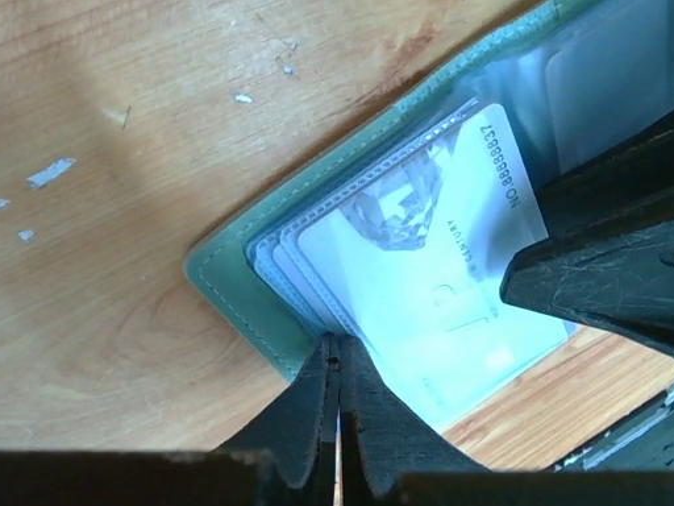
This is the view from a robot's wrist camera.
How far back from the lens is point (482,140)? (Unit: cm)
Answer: 13.1 centimeters, roughly.
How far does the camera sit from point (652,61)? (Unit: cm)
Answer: 14.9 centimeters, roughly.
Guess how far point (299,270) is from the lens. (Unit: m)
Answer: Somewhere near 0.131 meters.
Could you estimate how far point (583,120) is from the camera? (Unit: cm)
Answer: The depth is 14.8 centimeters.
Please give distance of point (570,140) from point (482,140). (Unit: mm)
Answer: Just about 33 millimeters.
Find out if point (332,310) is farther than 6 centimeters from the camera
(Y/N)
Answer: Y
